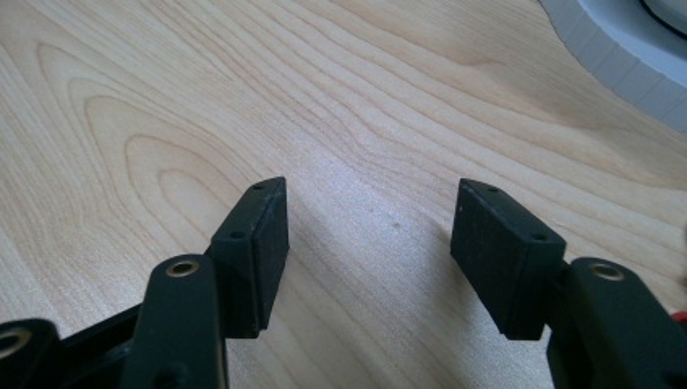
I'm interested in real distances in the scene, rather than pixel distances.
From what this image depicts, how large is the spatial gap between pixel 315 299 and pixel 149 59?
0.124 meters

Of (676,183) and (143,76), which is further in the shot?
(143,76)

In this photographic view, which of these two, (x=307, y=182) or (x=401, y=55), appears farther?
(x=401, y=55)

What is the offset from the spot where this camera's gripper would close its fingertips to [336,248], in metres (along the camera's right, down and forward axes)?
(-0.011, 0.010, -0.005)

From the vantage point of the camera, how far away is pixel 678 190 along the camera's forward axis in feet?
0.388

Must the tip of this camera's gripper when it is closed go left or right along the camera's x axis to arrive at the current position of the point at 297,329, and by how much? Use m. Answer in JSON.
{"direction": "left", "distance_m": 0.021}

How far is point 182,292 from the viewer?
0.058 m

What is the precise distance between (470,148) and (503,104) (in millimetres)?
27

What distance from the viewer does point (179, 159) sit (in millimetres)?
123

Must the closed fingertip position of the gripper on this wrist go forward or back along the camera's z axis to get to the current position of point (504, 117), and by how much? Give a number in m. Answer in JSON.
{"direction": "forward", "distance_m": 0.021}

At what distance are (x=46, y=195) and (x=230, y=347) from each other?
0.083 m

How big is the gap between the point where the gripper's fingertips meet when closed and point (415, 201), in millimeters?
16

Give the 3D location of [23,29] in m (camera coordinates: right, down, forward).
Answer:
(-0.143, -0.074, 0.157)

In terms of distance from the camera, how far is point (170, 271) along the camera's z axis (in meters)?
0.063

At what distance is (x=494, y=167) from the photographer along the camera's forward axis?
12.2 centimetres

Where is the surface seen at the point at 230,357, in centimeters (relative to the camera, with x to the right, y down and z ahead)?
(-3.0, 4.3, 9.2)

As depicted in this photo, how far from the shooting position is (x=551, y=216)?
113 mm

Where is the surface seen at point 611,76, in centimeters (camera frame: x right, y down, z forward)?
(10.7, -4.7, 13.9)

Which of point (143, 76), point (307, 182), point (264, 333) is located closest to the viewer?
point (264, 333)

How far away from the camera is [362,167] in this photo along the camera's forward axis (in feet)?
0.400

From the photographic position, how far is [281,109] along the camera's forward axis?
0.135 metres

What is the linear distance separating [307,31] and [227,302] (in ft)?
0.426

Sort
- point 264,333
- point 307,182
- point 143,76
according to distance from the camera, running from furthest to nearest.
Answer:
point 143,76
point 307,182
point 264,333

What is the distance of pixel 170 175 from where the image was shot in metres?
0.120

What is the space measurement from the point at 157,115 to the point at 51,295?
0.069m

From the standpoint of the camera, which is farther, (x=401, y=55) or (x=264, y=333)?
(x=401, y=55)
